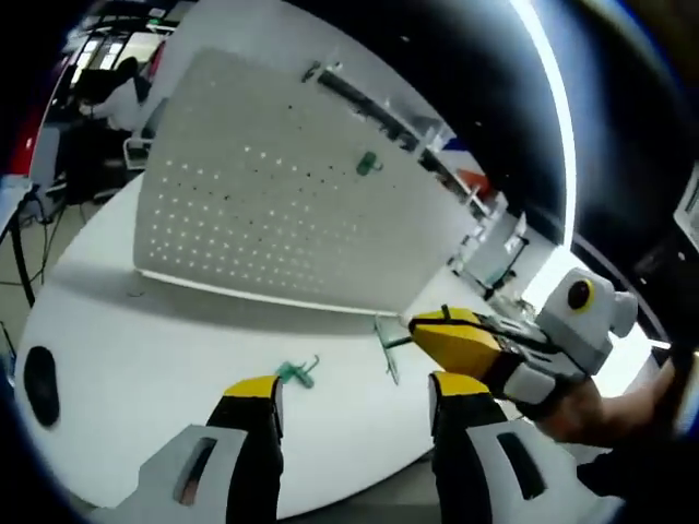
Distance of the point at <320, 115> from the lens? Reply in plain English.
27.6 cm, roughly.
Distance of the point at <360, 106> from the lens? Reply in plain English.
232.5 cm, roughly.
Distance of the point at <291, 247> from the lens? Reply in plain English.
39.5 cm, roughly.
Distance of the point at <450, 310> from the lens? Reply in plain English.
13.4 cm, roughly.
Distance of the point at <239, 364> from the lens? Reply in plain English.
29.3 cm, roughly.
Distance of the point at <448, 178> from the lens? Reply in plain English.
324.6 cm, roughly.
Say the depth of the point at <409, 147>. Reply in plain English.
It's about 288.1 cm away.
